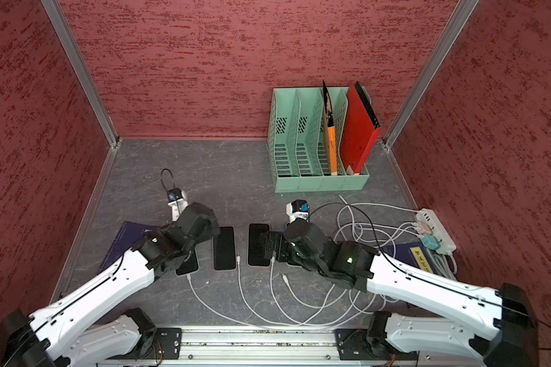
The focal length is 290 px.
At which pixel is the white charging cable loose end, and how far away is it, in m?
(300, 301), 0.820 m
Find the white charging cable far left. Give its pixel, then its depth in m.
(204, 304), 0.818 m
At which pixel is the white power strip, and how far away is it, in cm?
(447, 245), 90.0 cm
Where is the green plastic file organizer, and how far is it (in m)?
(300, 160), 1.155 m
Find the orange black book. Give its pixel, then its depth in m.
(331, 143), 0.893 m
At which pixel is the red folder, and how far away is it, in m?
(360, 128), 0.930 m
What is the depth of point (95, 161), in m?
1.13
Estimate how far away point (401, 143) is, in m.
1.20
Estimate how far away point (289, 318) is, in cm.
79.7
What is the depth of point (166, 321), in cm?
79.0
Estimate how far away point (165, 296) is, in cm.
83.4
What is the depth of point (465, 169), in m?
0.87
